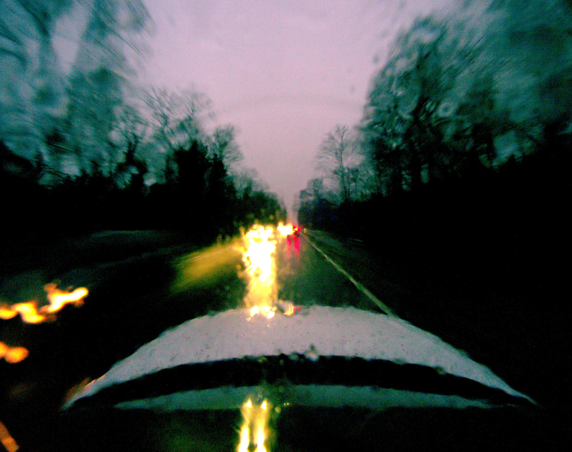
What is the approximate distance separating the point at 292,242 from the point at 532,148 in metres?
22.9

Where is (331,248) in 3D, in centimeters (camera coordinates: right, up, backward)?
(291, -166, -1500)

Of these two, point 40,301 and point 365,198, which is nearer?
point 40,301

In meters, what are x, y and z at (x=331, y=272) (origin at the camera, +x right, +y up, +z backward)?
(1.34, -1.53, -6.98)

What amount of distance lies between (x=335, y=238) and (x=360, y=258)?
1598 cm

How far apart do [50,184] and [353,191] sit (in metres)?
35.5

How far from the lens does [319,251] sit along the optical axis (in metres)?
13.1

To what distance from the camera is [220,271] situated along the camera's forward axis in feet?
24.3

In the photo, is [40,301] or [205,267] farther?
[205,267]

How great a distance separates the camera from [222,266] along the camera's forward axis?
830cm

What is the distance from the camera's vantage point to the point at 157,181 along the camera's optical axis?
75.7ft

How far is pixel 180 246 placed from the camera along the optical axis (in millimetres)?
5764

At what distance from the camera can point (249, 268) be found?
7933 millimetres

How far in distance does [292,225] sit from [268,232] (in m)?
4.77

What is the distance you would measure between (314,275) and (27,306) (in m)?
5.69

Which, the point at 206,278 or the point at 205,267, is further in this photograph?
the point at 205,267

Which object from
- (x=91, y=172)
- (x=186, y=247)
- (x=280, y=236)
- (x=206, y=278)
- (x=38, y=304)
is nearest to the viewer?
(x=38, y=304)

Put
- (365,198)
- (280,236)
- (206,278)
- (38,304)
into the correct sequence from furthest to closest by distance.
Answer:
(280,236)
(365,198)
(206,278)
(38,304)

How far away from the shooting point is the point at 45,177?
13939 mm

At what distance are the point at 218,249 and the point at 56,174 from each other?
477 inches

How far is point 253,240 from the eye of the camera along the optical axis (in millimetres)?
24754

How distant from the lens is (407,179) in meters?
16.4

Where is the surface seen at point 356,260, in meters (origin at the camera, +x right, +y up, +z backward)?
(3.01, -1.61, -9.74)
